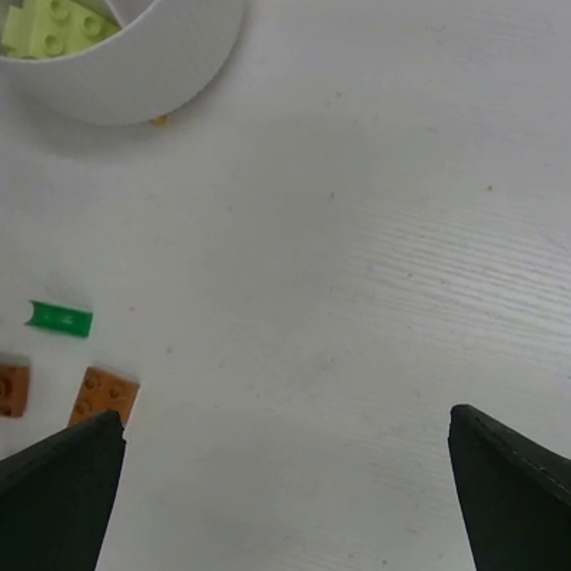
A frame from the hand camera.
Question: The gripper should back off from the lime-yellow lego at (42, 27); which way should it move sideways?
Answer: Right.

Question: Would a 0.4 m advance along the gripper axis move the fingertips beyond the level of the lime-yellow lego at (42, 27)?
Answer: Yes.

